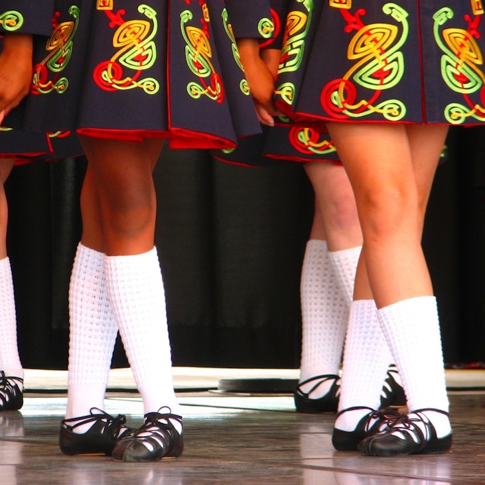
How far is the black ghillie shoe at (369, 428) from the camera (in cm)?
714.6
